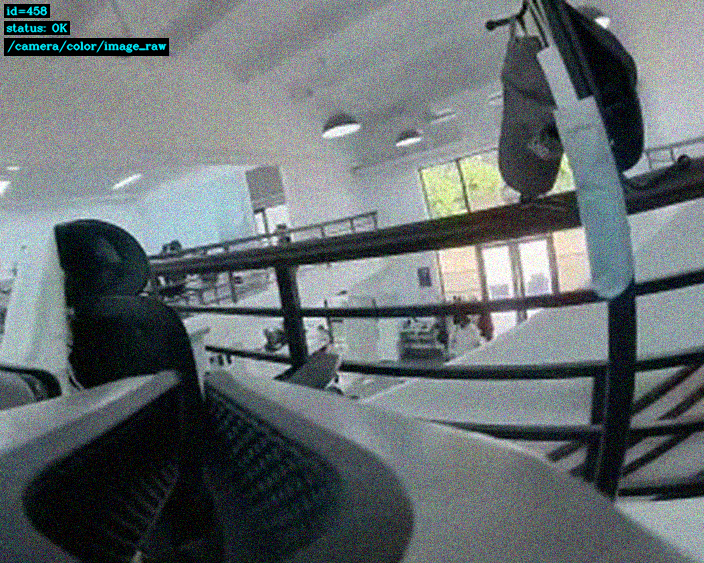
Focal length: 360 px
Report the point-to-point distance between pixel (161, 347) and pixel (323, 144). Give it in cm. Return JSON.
{"estimate_cm": 595}
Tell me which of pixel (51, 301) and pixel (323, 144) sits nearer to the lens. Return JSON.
{"estimate": "pixel (51, 301)"}
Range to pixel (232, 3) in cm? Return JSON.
{"estimate_cm": 286}
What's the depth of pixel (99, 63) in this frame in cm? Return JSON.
{"estimate_cm": 278}
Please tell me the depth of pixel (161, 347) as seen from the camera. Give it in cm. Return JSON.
{"estimate_cm": 51}
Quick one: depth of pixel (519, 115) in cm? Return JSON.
{"estimate_cm": 59}
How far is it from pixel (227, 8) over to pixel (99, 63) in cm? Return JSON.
{"estimate_cm": 161}
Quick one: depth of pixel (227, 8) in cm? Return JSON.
{"estimate_cm": 290}
